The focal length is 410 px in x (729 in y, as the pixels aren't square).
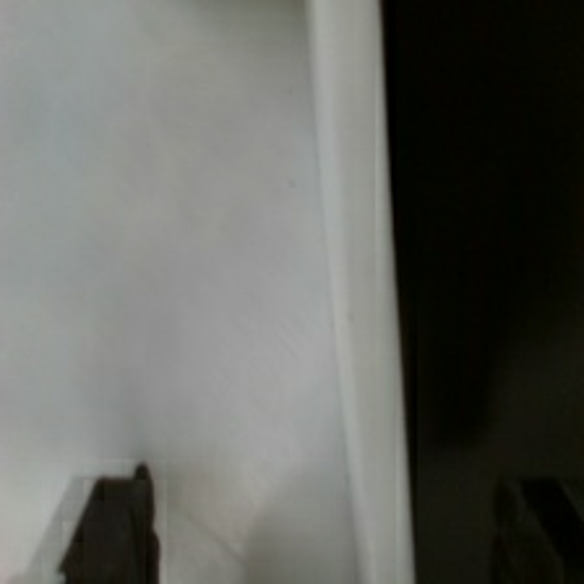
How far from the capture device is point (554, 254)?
0.096 metres

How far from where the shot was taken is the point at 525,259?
3.79 inches

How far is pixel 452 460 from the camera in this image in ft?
0.341

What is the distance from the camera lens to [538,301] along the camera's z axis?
0.098 meters

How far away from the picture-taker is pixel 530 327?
99mm

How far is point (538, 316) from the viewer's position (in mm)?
98
